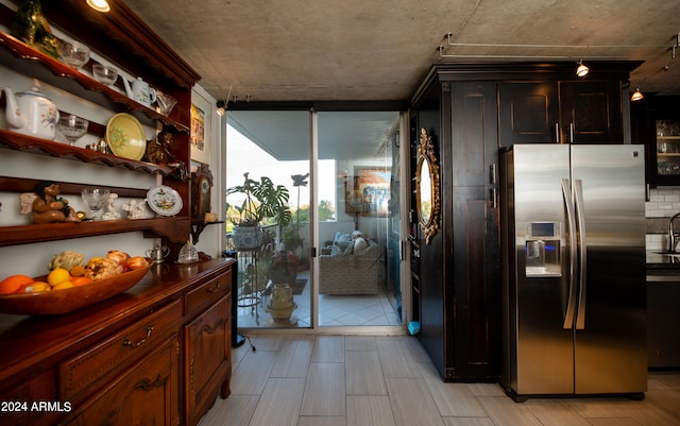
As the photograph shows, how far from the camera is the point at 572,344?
2055mm

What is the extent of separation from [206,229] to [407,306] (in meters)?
2.42

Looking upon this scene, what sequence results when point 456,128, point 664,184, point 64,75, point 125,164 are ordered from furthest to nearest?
point 664,184
point 456,128
point 125,164
point 64,75

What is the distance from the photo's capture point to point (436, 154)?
248cm

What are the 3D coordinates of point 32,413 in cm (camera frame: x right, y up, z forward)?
(-89, -58, 80)

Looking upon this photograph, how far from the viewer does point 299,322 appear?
3.28m

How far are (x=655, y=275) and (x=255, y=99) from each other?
416 cm

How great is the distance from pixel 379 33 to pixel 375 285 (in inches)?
105

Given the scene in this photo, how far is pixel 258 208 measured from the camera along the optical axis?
10.9ft

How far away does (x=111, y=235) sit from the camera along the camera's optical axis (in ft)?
5.75

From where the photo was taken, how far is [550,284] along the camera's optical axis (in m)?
2.07

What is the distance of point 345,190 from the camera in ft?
11.1

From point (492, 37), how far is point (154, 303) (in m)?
2.75

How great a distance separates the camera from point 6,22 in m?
1.20

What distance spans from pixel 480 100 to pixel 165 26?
7.95 ft

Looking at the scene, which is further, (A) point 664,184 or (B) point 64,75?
(A) point 664,184

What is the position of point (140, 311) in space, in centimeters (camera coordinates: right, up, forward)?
(-89, -44, 124)

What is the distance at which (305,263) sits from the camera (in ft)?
10.8

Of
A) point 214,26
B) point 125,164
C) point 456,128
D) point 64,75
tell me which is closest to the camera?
point 64,75

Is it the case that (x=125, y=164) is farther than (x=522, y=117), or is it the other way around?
(x=522, y=117)

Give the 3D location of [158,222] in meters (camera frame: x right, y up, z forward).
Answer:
(-1.20, -0.06, 1.84)

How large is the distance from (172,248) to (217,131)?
158 cm
